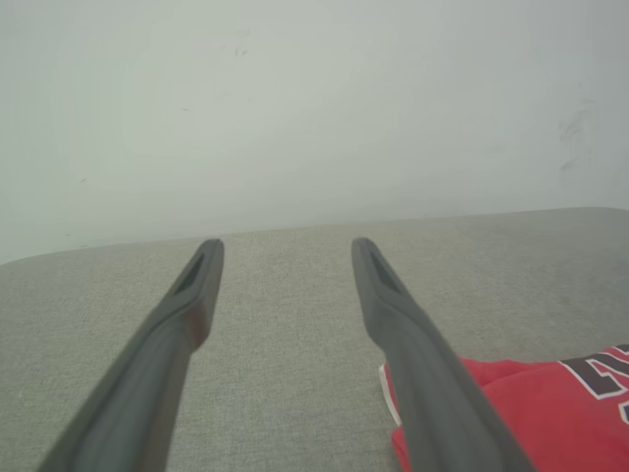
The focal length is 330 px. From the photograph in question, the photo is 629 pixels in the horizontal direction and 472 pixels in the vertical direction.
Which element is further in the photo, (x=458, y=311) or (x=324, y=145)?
(x=324, y=145)

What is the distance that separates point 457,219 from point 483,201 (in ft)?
1.004

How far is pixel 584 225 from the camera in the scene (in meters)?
0.504

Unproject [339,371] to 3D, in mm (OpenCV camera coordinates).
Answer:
(19, 106, 261)

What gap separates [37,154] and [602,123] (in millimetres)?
1186

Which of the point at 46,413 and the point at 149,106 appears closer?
the point at 46,413

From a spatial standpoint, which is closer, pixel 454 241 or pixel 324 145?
pixel 454 241

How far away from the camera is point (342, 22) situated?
548mm

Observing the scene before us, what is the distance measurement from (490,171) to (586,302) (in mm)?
479

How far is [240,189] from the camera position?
655mm

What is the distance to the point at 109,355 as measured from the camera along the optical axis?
0.270 meters

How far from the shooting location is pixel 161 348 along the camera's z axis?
6.9cm

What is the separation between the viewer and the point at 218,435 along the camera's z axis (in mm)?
217

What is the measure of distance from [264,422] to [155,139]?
21.09 inches

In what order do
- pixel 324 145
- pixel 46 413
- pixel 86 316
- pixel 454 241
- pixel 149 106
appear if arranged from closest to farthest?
pixel 46 413, pixel 86 316, pixel 454 241, pixel 149 106, pixel 324 145

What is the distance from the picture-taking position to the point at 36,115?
1.719 feet

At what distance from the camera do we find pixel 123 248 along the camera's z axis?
0.453 meters

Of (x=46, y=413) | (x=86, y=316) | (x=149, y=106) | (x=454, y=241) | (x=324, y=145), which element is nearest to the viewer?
(x=46, y=413)

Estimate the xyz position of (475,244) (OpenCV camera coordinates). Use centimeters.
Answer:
(21.4, 1.1, 44.0)

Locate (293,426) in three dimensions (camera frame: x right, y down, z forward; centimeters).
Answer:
(-1.4, 12.9, 22.4)

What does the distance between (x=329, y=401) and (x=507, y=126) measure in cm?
70.5

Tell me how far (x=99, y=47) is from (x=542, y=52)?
820mm

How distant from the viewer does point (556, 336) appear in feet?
0.969
